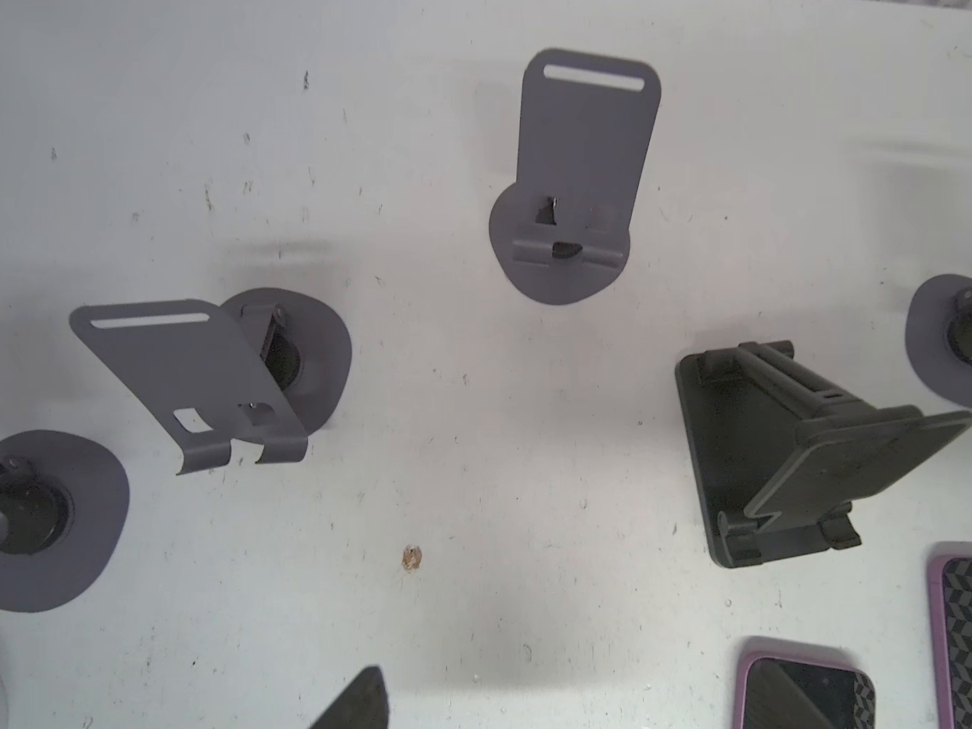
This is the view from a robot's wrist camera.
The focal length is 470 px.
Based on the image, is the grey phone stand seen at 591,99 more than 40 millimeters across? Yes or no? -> Yes.
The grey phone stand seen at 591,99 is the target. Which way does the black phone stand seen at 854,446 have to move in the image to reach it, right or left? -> Left.
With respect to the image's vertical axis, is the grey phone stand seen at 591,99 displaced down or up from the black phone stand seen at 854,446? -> Up.
